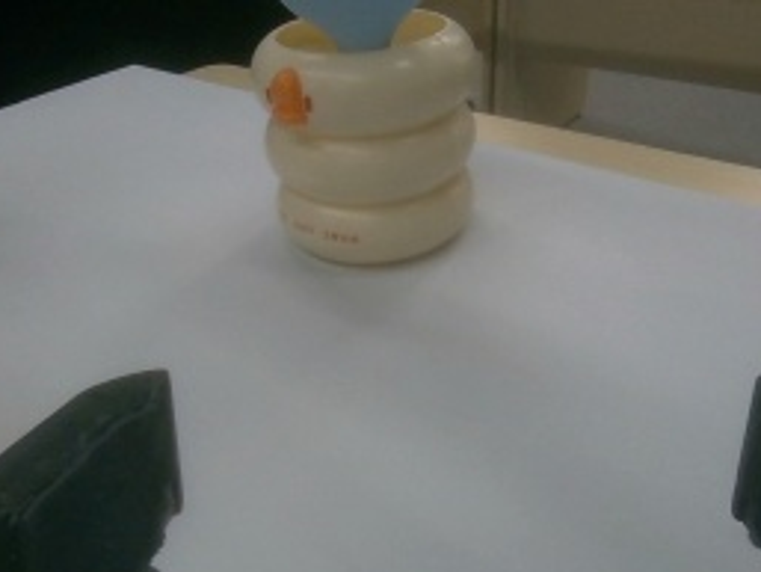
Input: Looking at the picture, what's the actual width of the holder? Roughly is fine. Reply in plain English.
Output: Side to side, the width of the holder is about 97mm.
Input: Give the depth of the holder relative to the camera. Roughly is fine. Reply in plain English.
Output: From where the picture was taken, the holder is about 280mm away.
